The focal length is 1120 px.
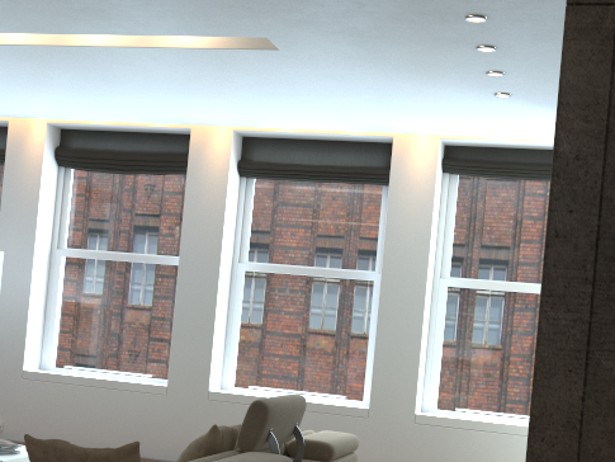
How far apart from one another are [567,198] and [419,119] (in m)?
6.54

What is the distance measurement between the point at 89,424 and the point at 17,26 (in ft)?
14.3

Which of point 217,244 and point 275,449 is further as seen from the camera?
point 217,244

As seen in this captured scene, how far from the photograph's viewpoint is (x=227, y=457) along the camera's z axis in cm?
504

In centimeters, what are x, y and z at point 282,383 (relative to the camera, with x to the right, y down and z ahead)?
(-23, 137, 1005)

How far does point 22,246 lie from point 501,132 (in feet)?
14.9

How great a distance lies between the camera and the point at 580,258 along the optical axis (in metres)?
2.34

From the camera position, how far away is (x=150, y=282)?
1046cm

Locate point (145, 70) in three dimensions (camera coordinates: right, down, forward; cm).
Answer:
(-114, -112, 791)

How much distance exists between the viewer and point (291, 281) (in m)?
10.1

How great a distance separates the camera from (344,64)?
7236 mm

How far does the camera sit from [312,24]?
637 centimetres

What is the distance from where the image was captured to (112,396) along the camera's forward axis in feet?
33.1

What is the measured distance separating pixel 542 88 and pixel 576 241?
5269 millimetres

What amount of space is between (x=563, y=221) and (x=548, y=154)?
7.47 meters

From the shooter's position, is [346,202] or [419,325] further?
[346,202]

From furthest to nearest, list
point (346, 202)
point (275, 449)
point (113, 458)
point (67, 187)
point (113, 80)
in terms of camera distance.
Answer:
1. point (67, 187)
2. point (346, 202)
3. point (113, 80)
4. point (275, 449)
5. point (113, 458)

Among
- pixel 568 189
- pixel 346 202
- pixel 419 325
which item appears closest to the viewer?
pixel 568 189

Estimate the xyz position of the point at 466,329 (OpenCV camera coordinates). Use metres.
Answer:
(1.36, 0.85, 9.71)

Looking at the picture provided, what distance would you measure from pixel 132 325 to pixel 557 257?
8440 millimetres

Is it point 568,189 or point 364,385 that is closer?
point 568,189

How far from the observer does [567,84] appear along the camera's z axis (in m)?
2.39

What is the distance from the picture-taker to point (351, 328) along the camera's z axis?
996 centimetres
